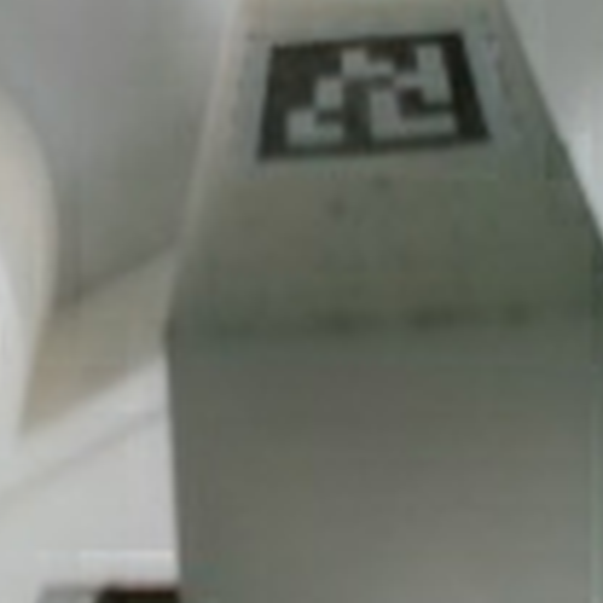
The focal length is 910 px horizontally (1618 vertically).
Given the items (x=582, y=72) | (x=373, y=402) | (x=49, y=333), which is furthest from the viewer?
(x=49, y=333)

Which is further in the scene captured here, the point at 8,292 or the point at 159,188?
the point at 159,188

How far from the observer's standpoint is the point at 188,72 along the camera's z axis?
152 mm

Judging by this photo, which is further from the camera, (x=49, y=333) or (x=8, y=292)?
(x=49, y=333)

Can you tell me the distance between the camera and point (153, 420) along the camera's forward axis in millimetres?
140

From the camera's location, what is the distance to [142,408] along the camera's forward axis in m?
0.140

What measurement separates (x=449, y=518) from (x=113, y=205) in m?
0.104

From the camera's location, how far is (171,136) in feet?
0.508

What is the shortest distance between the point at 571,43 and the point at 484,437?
0.072 meters

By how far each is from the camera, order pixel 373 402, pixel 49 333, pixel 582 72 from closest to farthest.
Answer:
pixel 373 402, pixel 582 72, pixel 49 333

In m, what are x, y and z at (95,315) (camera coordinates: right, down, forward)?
(-0.034, 0.001, 0.154)

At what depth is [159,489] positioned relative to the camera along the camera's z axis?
142 mm

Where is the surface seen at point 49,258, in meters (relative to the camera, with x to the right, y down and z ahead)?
(-0.042, -0.004, 0.153)

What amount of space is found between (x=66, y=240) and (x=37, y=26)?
22 mm

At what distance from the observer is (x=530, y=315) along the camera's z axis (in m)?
0.060

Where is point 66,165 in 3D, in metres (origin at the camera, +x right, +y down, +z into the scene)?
(-0.040, -0.013, 0.155)

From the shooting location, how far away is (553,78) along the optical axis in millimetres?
127

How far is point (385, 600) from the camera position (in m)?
0.066

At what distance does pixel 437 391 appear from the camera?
0.061 metres

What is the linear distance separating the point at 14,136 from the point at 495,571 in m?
0.106
